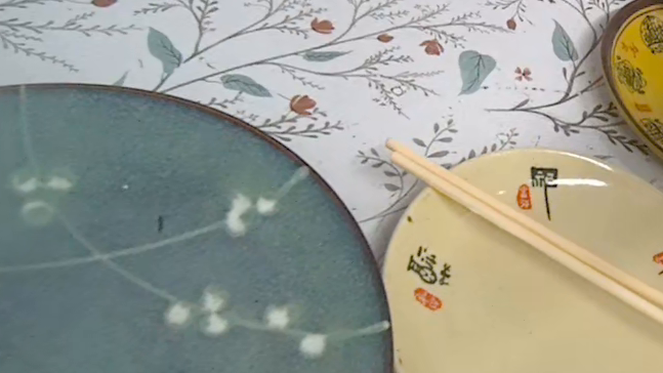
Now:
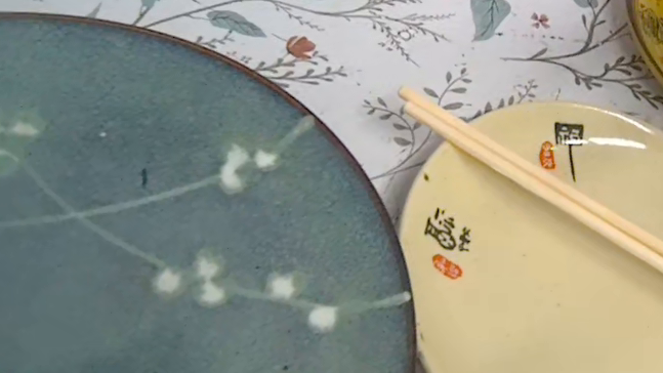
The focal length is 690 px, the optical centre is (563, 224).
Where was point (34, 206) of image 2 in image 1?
[65, 250]
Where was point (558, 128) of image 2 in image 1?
[535, 172]
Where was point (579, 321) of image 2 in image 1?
[549, 347]
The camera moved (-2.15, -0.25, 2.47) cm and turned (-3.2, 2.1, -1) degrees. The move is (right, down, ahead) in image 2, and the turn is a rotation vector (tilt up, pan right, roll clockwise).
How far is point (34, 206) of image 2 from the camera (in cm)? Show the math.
In image 1: (65, 250)
Lens distortion: small
Without the rotation = (65, 250) rotated by (3.2, -2.1, 1) degrees = (26, 202)
Disparity in x = 26 - 34 = -8 px, too small to triangulate
Depth by eye ≈ 20.4 cm
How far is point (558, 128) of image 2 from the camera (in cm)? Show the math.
In image 1: (535, 172)
Lens distortion: small
Without the rotation = (535, 172) rotated by (3.2, -2.1, 1) degrees = (511, 132)
Disparity in x = 511 - 558 = -47 px
Pixels from centre = 511 - 563 = -52 px
Depth = (focal length · move right - pixels from centre · move ahead) / disparity = (690 · (-2.15) - (-52) · 2.47) / (-47) = (-1483.5 - (-128.44)) / (-47) = -1355.06 / (-47) = 28.8 cm
